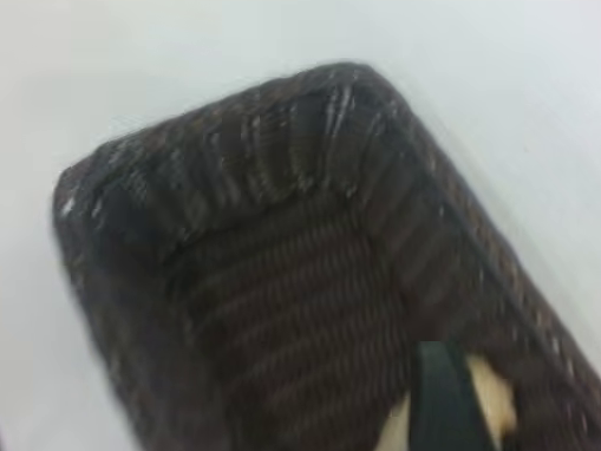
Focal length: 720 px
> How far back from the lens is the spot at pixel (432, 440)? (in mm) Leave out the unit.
93
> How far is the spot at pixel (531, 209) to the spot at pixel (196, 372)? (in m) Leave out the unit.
0.241
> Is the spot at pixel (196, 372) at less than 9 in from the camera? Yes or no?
No
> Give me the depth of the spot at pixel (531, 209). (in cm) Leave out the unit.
47.6
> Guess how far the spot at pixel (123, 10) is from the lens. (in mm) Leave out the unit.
528
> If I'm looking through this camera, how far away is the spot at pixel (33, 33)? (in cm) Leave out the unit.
51.6
